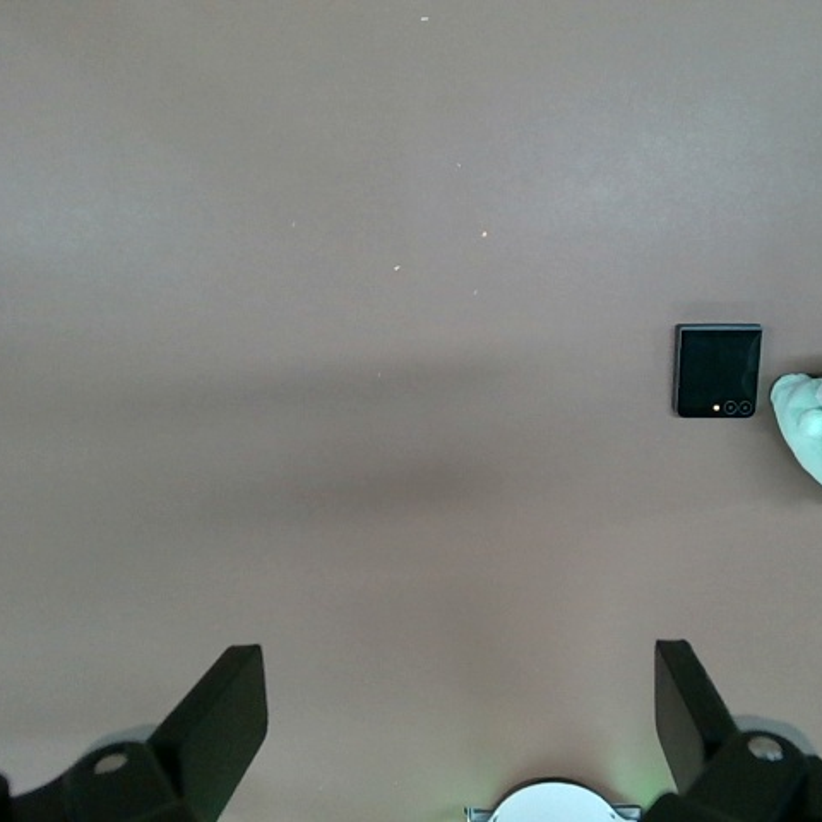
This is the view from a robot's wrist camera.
Q1. Is the phone located at (714,351) more than 200 millimeters wide from edge to edge?
A1. no

Q2. To be centred horizontally in the shot, must the phone located at (714,351) move to the right or to the left?
A2. left

